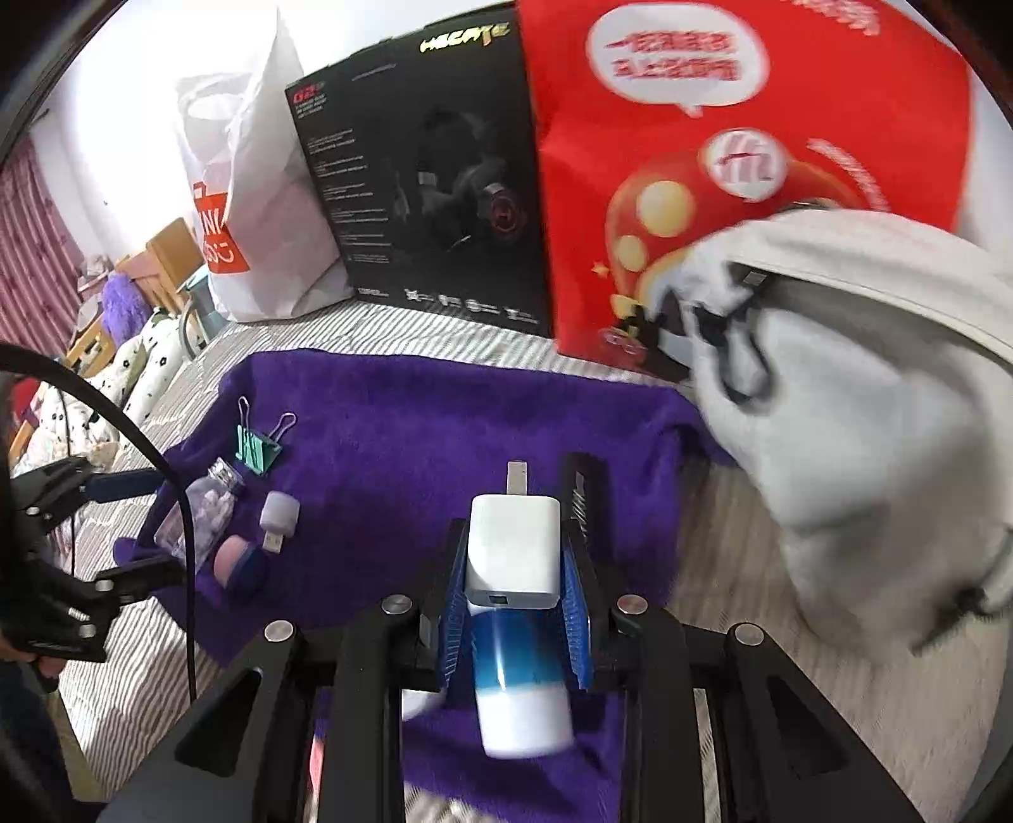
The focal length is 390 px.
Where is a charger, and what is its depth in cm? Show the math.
Position in the image: (515, 547)
Edges: (468, 535), (559, 535)
Size in pixels = 559 - 468 = 91 px
Real size ≈ 2.5 cm
Distance = focal length * real size / size in pixels = 390 * 2.5 / 91 = 10.7 cm
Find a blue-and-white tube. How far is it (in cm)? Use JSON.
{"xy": [515, 690], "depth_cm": 11.9}
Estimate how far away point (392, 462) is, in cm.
23.0
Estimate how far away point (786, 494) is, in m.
0.113
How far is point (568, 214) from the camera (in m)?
0.186
